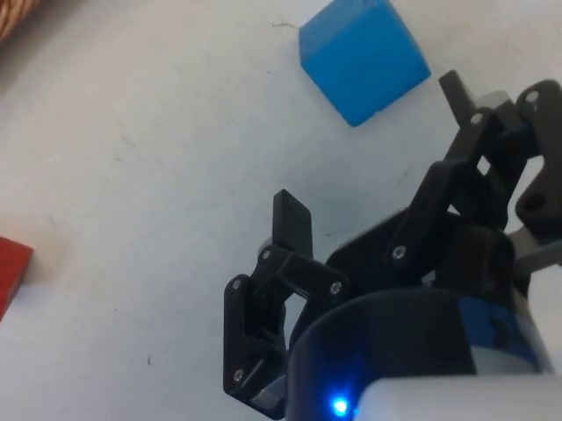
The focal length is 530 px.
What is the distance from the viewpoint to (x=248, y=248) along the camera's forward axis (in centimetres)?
41.7

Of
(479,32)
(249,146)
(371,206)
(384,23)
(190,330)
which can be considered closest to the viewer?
(384,23)

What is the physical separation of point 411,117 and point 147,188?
7.44 inches

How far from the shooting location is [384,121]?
0.35 meters

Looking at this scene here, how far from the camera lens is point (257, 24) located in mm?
310

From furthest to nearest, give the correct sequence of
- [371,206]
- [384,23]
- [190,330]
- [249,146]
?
1. [190,330]
2. [371,206]
3. [249,146]
4. [384,23]

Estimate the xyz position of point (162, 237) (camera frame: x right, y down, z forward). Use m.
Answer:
(-0.093, 0.013, 0.412)

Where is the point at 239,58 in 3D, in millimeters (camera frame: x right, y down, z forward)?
(-26, -98, 322)

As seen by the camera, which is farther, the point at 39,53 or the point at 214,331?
the point at 214,331

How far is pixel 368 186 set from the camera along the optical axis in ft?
1.24

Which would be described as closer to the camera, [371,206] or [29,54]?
[29,54]

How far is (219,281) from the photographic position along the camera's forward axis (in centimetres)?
44.0

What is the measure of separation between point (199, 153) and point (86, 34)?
99 millimetres

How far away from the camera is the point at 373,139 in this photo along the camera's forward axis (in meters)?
0.35

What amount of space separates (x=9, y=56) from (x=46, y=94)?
1.15 inches

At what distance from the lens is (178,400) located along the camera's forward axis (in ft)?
1.80

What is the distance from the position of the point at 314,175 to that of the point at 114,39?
0.504ft

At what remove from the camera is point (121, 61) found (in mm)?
325

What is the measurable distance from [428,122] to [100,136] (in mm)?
216

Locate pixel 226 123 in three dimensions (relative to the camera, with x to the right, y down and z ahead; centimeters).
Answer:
(-3.7, -6.4, 34.9)

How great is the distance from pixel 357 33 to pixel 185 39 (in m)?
0.11

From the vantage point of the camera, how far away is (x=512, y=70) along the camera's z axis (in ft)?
1.06
